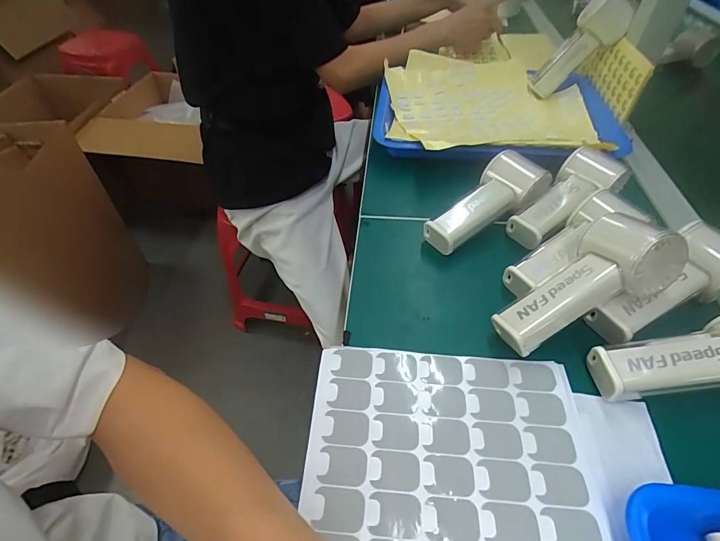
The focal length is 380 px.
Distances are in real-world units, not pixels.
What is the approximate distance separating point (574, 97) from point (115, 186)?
133.4 centimetres

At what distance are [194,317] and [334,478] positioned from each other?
1381 millimetres

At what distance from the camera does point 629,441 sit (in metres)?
0.28

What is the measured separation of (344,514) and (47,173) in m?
1.29

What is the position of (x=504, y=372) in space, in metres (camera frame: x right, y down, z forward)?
(0.119, 0.084, 0.317)

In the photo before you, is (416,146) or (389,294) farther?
(416,146)

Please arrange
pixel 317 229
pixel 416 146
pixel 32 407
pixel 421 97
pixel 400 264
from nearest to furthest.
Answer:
pixel 32 407 → pixel 400 264 → pixel 416 146 → pixel 421 97 → pixel 317 229

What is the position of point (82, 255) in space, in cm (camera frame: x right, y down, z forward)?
(-92.5, -5.1, 128.5)

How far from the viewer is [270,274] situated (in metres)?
1.40

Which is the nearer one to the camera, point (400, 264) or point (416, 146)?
point (400, 264)

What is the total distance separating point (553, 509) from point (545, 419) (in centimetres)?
6.0

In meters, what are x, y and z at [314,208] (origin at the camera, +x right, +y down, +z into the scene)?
(-0.096, -0.133, 0.822)

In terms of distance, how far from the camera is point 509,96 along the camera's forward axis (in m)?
0.60

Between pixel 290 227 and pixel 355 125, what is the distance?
0.40 meters

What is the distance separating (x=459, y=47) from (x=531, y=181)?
49.2 centimetres

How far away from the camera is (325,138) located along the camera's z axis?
0.85m

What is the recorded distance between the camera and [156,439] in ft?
0.77

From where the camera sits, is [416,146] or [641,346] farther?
[416,146]

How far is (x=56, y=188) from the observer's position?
1128mm

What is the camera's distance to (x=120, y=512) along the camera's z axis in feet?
1.28

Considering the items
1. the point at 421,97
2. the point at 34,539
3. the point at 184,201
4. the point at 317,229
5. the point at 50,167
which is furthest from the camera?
the point at 184,201

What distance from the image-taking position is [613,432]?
0.945ft

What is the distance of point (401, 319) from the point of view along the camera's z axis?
14.02 inches
